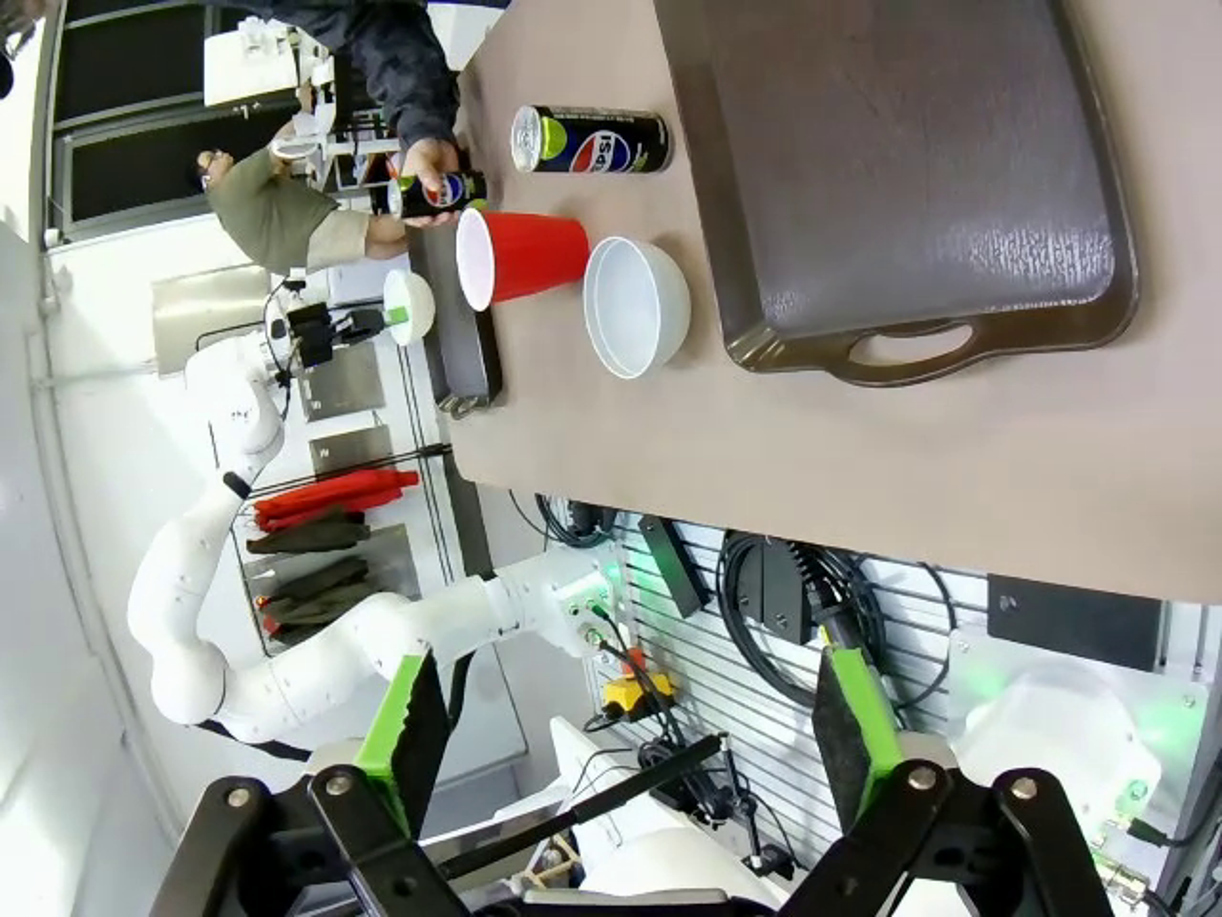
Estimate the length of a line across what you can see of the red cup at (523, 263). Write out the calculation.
Actual span ≈ 7.8 cm
Edges: (523, 214), (523, 297)
Span in pixels = 297 − 214 = 83 px
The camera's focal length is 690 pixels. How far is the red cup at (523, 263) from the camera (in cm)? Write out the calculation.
Distance from the camera = focal length × actual span ÷ span in pixels = 690 × 7.8 ÷ 83 = 64.8 cm
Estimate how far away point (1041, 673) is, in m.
0.45
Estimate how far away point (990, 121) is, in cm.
27.6
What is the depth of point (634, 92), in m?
0.52
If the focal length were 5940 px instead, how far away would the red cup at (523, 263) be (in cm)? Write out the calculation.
Distance from the camera = focal length × actual span ÷ span in pixels = 5940 × 7.8 ÷ 83 = 558.2 cm
